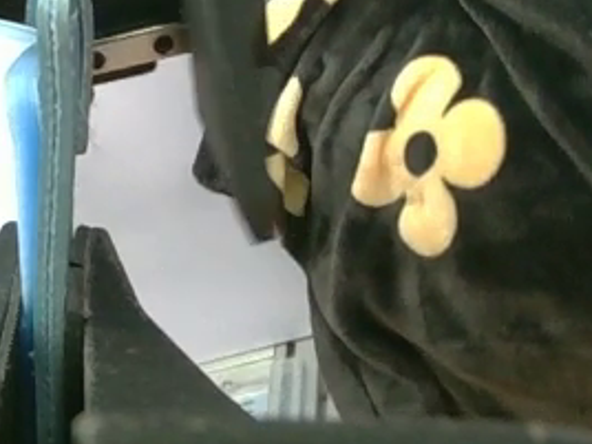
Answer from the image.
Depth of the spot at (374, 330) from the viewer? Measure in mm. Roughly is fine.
617 mm.
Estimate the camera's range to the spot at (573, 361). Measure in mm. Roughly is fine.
566 mm.
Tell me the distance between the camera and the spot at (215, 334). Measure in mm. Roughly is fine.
852 mm.
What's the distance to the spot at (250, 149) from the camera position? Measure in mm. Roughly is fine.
201 mm.
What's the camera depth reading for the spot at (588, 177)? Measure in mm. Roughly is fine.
519 mm.
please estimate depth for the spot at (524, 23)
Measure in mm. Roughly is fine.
539 mm.
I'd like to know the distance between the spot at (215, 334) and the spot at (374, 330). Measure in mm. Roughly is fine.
264 mm.
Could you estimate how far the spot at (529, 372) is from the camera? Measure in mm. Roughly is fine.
581 mm.
